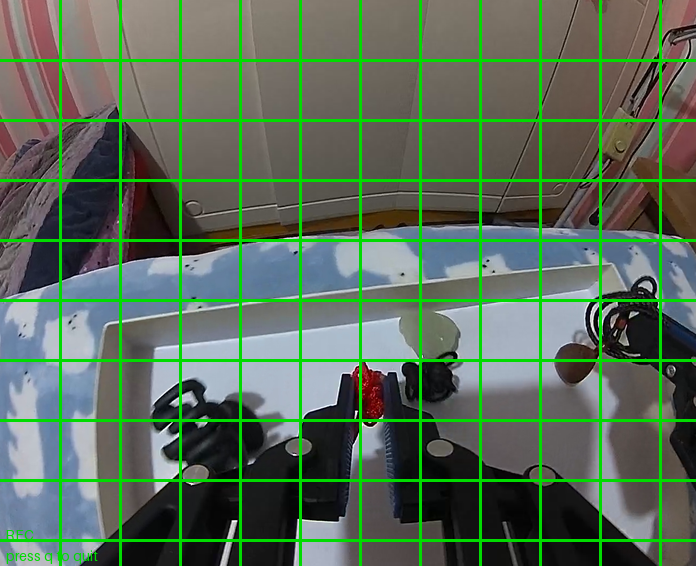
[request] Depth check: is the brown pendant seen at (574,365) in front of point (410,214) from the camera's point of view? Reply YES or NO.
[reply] YES
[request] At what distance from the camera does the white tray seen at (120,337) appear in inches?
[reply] around 6.1 in
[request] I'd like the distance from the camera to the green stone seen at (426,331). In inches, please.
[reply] around 6.8 in
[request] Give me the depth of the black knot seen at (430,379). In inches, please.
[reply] around 6.2 in
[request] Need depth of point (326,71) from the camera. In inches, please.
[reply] around 27.7 in
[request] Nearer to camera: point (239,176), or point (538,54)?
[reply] point (538,54)
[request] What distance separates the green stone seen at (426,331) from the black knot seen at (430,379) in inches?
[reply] around 1.1 in
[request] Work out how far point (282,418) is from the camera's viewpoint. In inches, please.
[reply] around 6.3 in
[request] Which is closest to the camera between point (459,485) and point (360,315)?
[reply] point (459,485)
